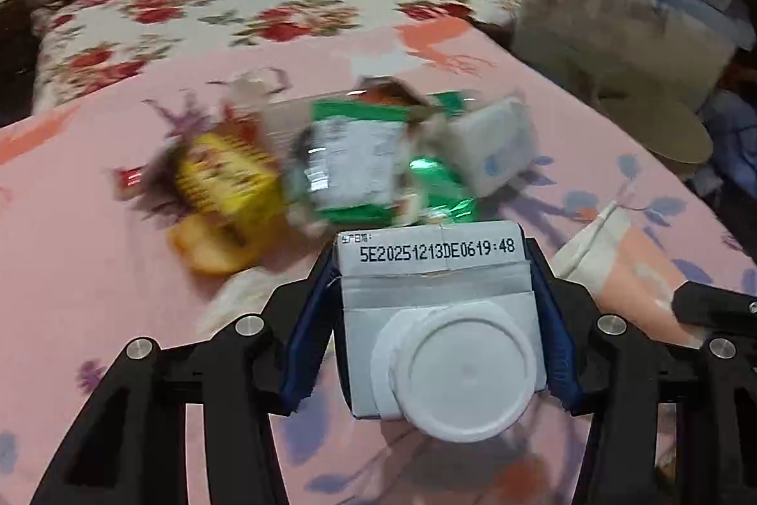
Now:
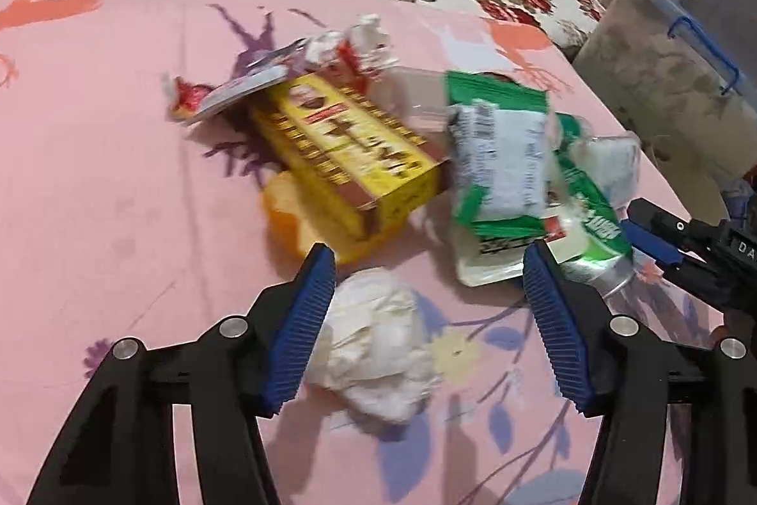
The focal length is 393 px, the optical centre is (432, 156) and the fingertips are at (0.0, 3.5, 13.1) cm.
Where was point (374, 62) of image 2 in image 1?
[250, 108]
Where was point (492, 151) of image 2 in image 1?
[341, 157]
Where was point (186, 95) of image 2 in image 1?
[126, 178]
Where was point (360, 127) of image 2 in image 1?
[233, 163]
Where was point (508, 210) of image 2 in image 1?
[350, 200]
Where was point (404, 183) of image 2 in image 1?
[250, 198]
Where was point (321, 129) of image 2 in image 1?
[206, 174]
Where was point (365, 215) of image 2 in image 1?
[228, 230]
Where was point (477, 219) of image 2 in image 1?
[322, 211]
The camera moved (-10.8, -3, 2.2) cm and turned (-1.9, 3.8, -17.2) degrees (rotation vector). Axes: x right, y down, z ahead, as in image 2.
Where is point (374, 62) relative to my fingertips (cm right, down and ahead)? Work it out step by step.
Same point in image 1: (250, 108)
Lens distortion: too large to triangulate
Depth by eye ≈ 25.4 cm
Right of the camera ≈ -3.9 cm
Down from the camera ≈ -6.2 cm
Offset = (right, down, depth) − fingertips = (-3.9, -6.2, 25.4) − (0.0, 3.5, 13.1) = (-3.9, -9.7, 12.3) cm
Would closing now pinch that exact spot? no
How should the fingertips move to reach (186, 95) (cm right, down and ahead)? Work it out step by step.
Same point in image 1: (126, 178)
Lens distortion: too large to triangulate
Depth by eye ≈ 21.7 cm
Right of the camera ≈ -16.0 cm
Down from the camera ≈ -4.0 cm
Offset = (right, down, depth) − fingertips = (-16.0, -4.0, 21.7) − (0.0, 3.5, 13.1) = (-16.0, -7.5, 8.6) cm
Would closing now pinch that exact spot? no
